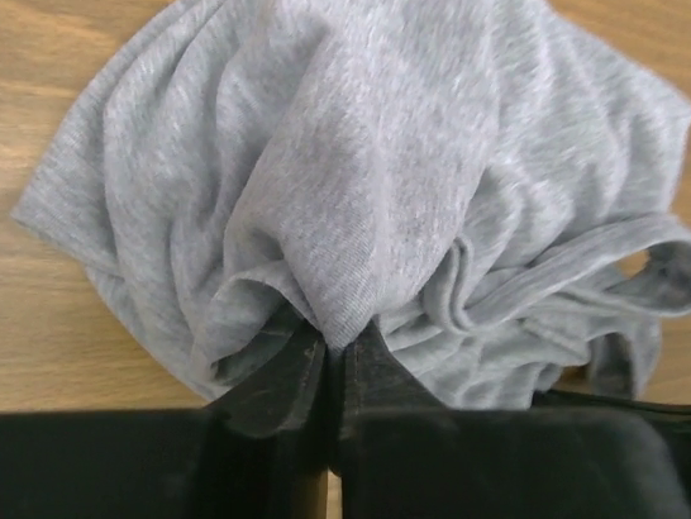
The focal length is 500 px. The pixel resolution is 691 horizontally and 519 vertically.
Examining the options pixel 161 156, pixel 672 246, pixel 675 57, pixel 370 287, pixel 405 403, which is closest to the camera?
pixel 405 403

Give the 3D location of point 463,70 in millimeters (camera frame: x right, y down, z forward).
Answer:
(43, -69, 181)

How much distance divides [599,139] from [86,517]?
24.7 centimetres

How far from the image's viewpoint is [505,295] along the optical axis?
221mm

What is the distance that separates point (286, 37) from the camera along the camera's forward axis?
15.8 cm

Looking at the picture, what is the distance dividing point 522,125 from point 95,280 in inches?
7.01

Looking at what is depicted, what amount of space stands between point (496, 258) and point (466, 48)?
0.280ft

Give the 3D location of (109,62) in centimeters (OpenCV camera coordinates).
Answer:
(-8.0, -6.6, 16.9)

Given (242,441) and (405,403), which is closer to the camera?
(242,441)

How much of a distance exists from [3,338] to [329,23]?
5.96 inches

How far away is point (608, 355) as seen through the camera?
263mm

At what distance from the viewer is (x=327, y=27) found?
6.31 inches

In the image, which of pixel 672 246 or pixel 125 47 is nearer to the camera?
pixel 125 47

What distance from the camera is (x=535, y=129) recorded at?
215mm

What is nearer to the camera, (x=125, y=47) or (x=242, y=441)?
(x=242, y=441)

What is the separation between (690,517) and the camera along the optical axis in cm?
2.9

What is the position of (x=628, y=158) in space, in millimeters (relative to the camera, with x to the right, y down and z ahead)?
(139, -50, 239)

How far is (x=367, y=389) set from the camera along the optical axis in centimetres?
8.5

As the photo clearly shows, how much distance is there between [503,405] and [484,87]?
0.15 metres

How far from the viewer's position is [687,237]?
221mm

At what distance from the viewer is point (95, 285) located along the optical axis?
17.5 cm

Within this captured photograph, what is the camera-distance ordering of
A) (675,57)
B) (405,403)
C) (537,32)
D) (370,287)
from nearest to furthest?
(405,403) < (370,287) < (537,32) < (675,57)

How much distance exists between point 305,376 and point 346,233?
0.04 m
